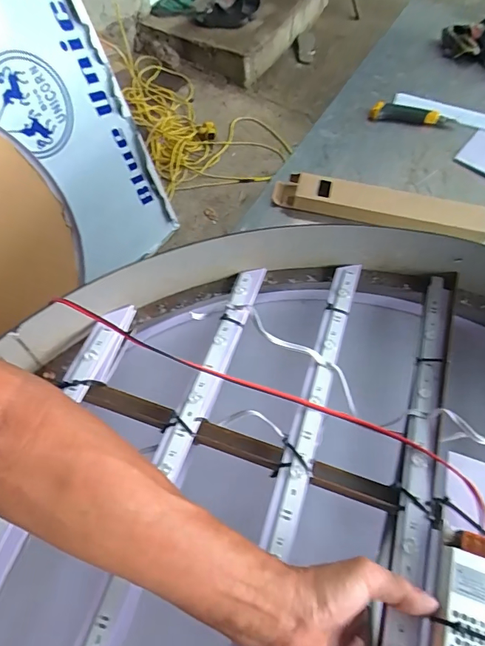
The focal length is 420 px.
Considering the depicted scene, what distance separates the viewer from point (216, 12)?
2.266 m

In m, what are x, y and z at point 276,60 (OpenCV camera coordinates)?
(0.201, -1.564, 2.510)

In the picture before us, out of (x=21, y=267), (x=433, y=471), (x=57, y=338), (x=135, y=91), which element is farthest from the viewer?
(x=135, y=91)

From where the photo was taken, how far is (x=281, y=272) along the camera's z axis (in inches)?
21.55

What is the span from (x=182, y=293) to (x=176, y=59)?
2.258m

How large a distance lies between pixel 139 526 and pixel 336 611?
0.159 metres

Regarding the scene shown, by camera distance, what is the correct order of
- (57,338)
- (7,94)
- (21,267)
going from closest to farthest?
1. (57,338)
2. (7,94)
3. (21,267)

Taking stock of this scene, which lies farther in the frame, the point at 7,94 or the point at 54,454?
the point at 7,94

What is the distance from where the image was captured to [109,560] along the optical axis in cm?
26.7

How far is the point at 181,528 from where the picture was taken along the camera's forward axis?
28.2 centimetres

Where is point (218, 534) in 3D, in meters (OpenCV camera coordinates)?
(-0.017, 0.150, 0.297)

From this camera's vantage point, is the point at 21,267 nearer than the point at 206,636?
No

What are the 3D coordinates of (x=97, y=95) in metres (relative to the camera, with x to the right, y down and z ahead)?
(-0.426, -0.666, 1.233)

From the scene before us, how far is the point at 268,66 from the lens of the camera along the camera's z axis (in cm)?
248.3

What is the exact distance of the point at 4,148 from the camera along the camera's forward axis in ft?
3.493

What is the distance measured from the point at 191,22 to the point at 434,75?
1.756 meters

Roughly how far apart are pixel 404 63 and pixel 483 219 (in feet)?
1.821

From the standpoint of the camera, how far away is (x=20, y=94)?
41.81 inches

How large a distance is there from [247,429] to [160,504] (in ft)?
0.553

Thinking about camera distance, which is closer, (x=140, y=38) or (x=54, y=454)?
(x=54, y=454)

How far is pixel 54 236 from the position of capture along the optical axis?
1.188 m

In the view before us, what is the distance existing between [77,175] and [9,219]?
384 millimetres

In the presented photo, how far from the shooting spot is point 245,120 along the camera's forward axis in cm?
205.3
